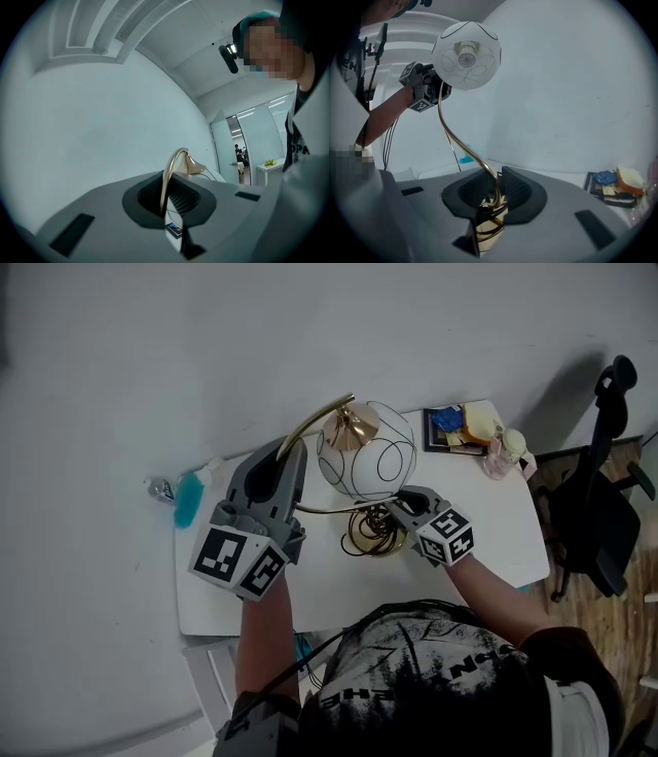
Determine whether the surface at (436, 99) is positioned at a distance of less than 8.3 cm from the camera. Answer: no
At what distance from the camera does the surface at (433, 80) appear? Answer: ~17.3 cm
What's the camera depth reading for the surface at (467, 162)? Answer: ~67.7 cm
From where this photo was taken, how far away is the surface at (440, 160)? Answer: ~63.0 cm
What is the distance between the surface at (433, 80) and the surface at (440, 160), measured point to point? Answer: ~72.0 cm
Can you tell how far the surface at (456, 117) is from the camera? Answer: ~78.6 cm
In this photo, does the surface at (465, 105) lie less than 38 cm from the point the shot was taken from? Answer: no
